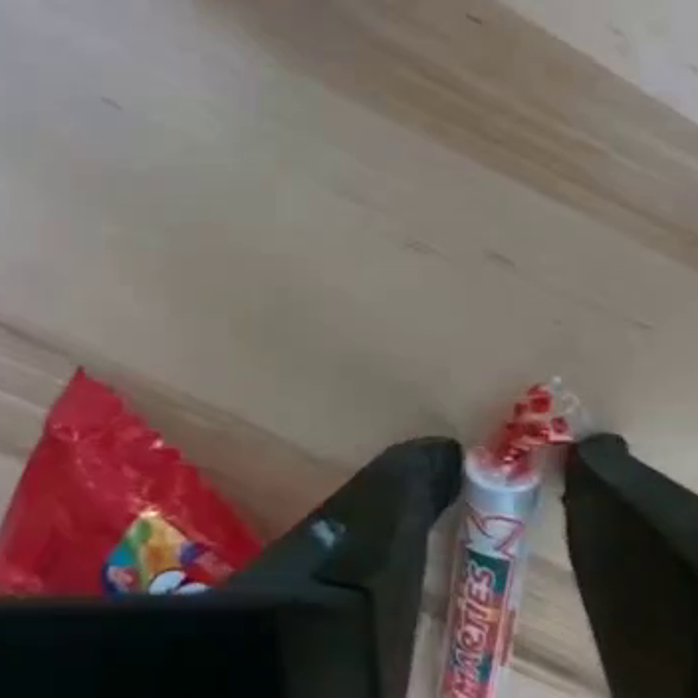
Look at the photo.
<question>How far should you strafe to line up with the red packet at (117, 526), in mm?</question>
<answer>60mm left.</answer>
